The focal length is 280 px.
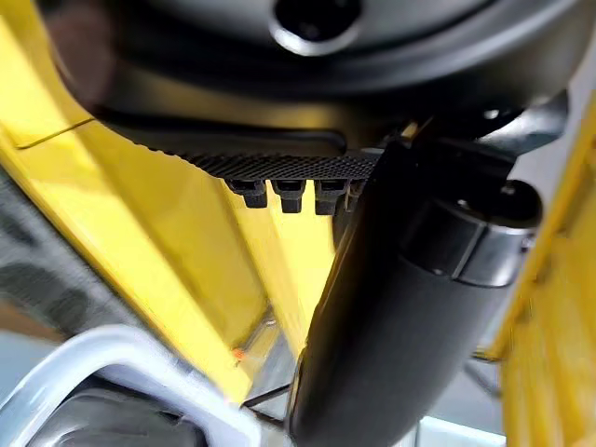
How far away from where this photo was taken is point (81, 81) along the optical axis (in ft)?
0.169

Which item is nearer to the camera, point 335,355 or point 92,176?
point 335,355

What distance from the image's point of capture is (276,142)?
63 mm

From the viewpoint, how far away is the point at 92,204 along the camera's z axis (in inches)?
18.82

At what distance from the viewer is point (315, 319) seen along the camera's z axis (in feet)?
0.258

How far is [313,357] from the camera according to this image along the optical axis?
0.240ft

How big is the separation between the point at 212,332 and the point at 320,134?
0.839m

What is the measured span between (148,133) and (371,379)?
7.5 centimetres

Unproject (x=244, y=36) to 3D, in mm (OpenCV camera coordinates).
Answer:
(-10, -29, 42)

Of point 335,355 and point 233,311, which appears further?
point 233,311

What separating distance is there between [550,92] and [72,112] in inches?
22.57

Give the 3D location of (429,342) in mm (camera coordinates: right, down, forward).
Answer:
(24, 22, 58)

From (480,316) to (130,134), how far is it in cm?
8.3

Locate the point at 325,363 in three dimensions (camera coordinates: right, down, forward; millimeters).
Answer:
(4, 31, 69)

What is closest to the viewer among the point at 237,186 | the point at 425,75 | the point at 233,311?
the point at 425,75

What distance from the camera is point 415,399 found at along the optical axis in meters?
0.065

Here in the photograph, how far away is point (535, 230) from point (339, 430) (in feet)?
0.221

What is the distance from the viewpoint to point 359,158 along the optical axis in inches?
3.29

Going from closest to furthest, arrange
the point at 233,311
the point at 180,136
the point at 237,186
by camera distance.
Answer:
the point at 180,136
the point at 237,186
the point at 233,311

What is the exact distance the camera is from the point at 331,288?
70 mm

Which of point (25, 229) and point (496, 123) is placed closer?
point (496, 123)

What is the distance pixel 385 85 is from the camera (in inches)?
1.79

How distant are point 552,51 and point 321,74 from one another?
0.105 ft
